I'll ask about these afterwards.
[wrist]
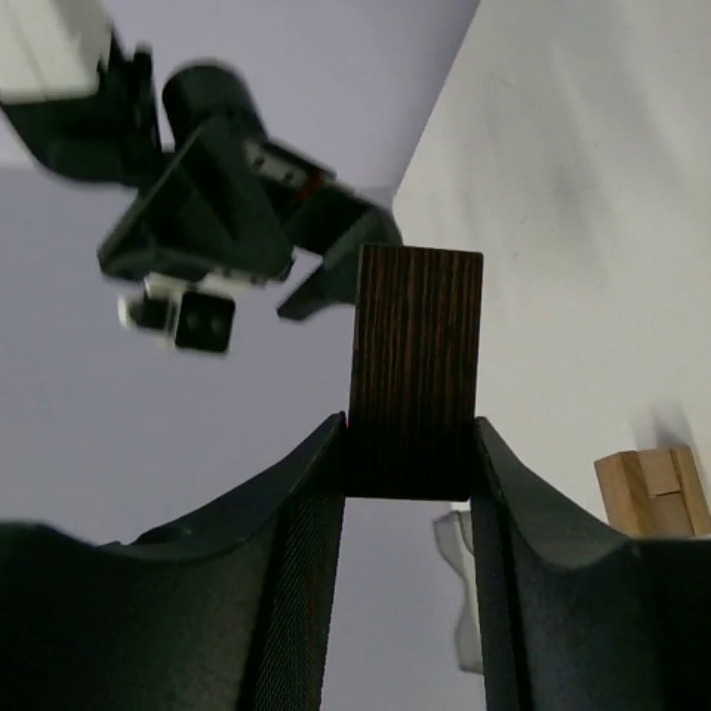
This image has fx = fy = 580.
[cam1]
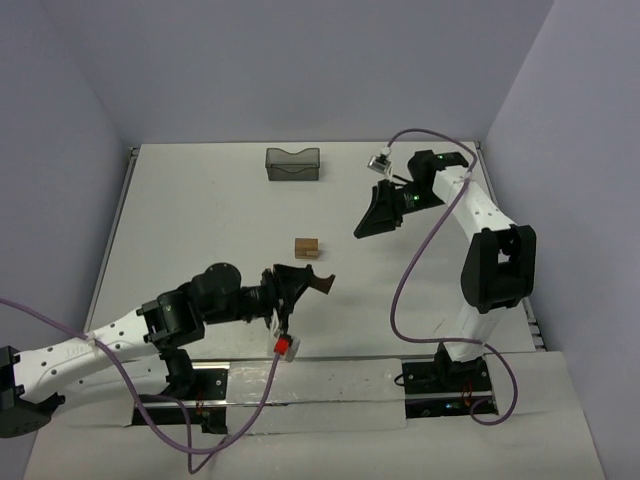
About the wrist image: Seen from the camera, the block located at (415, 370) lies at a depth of 13.8 cm.
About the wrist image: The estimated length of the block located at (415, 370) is 5.9 cm.
